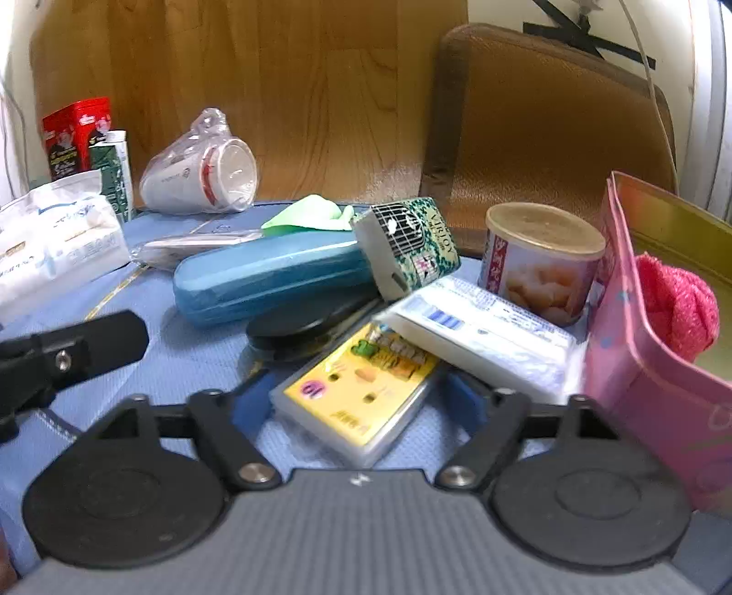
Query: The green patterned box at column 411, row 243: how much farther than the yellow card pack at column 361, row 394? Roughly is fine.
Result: 55 mm
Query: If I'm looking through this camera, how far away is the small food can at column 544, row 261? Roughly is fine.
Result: 171 mm
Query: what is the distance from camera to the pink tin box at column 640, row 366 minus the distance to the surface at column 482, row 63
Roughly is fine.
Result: -220 mm
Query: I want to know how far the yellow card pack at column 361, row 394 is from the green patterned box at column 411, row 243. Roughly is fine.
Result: 95 mm
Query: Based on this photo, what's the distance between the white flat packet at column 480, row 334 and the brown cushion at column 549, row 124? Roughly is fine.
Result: 317 mm
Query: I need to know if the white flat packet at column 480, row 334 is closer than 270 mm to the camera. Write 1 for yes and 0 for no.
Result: 1
